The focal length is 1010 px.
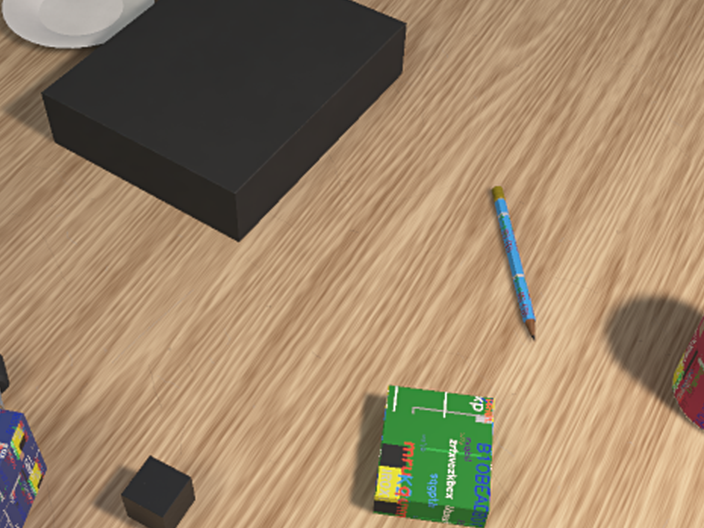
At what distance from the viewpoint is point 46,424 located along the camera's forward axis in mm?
668

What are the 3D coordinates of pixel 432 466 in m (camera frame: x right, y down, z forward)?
(0.050, 0.127, 0.631)

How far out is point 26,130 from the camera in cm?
84.6

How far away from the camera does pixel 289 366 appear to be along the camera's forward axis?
70.4 cm

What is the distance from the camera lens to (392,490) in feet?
2.03

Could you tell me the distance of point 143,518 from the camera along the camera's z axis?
61.5cm

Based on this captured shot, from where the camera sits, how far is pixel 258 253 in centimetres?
76.9

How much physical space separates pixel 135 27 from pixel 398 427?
1.381 feet

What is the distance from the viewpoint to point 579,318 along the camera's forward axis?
74.0 centimetres

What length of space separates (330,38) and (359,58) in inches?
1.35

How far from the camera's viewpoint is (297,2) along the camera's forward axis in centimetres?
87.6

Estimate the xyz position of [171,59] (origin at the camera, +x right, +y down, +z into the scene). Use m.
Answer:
(-0.147, -0.167, 0.823)

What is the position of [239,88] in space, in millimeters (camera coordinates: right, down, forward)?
(-89, -140, 803)

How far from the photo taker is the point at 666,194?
2.697 feet
